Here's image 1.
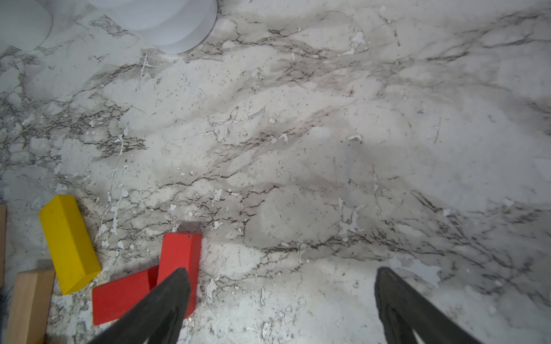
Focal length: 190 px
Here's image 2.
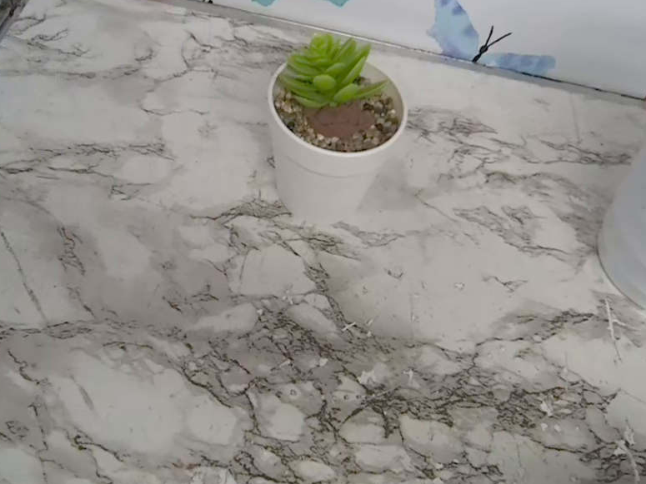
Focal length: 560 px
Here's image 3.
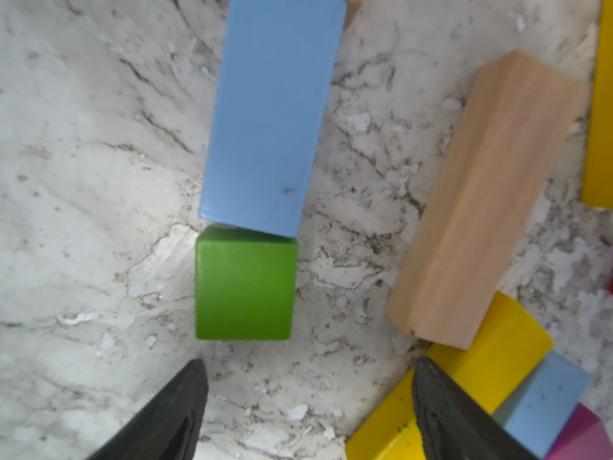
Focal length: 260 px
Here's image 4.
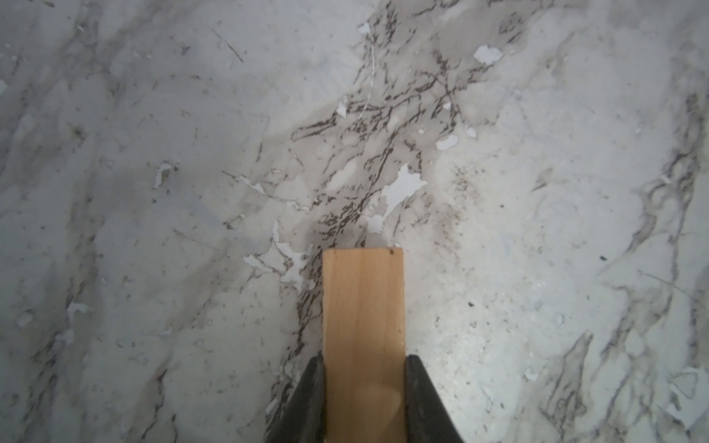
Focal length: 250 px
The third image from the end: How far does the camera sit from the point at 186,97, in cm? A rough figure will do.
47 centimeters
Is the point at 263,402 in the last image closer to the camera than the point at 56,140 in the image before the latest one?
no
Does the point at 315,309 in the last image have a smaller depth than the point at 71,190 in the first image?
yes
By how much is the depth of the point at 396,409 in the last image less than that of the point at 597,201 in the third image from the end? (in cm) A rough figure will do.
40 centimeters
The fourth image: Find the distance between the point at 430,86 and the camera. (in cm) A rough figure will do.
12 centimeters
